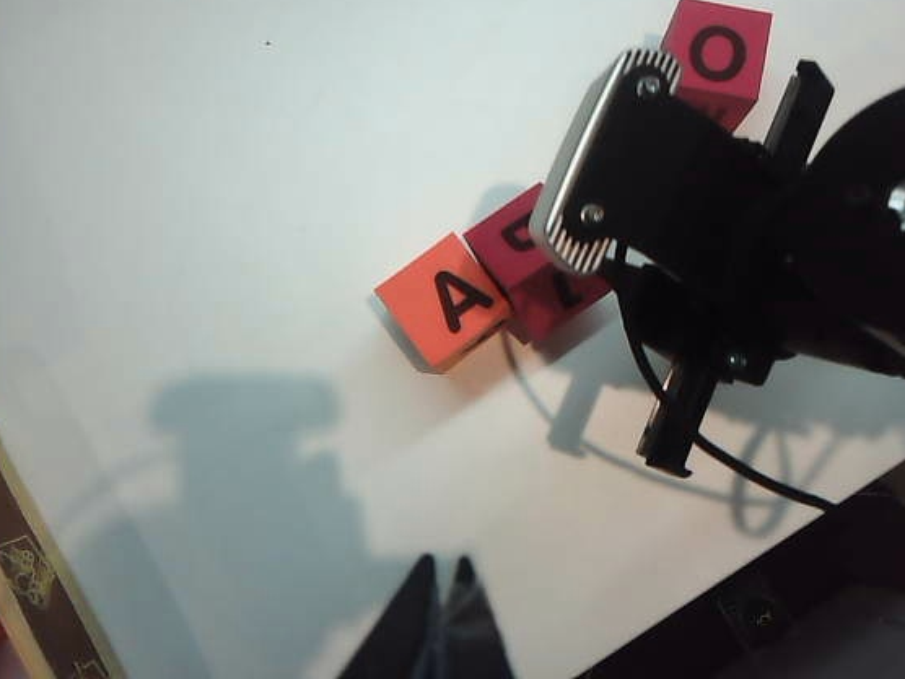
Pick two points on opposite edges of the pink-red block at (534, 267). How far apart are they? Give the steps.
Real span ≈ 6.7 cm
Edges: (497, 212), (568, 319)
Span in pixels = √((568 - 497)² + (319 - 212)²) = 128 px
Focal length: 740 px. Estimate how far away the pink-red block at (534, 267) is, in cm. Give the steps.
Depth = focal length × real span / span in pixels = 740 × 6.7 / 128 = 38.7 cm
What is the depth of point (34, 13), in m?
0.458
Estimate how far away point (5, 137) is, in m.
0.445
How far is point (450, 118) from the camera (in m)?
0.445
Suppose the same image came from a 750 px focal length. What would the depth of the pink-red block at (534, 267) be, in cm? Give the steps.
Depth = focal length × real span / span in pixels = 750 × 6.7 / 128 = 39.3 cm
